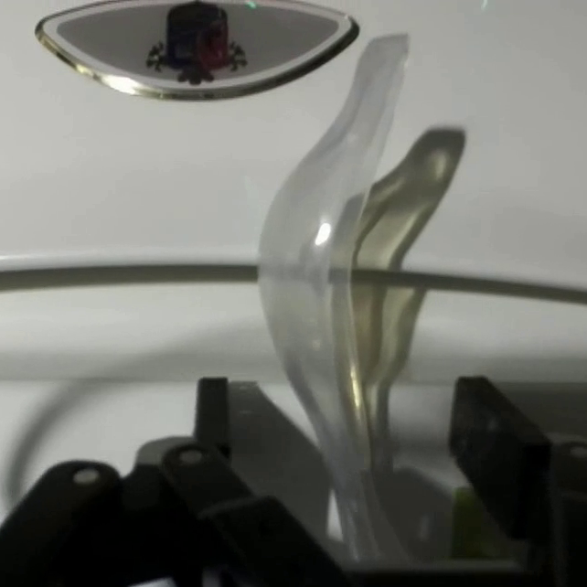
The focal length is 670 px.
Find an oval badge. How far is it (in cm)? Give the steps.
Location: (166, 48)
Edges: (49, 49), (342, 49)
Size in pixels = 342 - 49 = 293 px
Physical size ~ 8.7 cm
Depth = focal length * physical size / size in pixels = 670 * 8.7 / 293 = 19.9 cm
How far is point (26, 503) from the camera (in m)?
0.11
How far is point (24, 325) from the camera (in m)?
0.20
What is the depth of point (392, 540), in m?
0.17
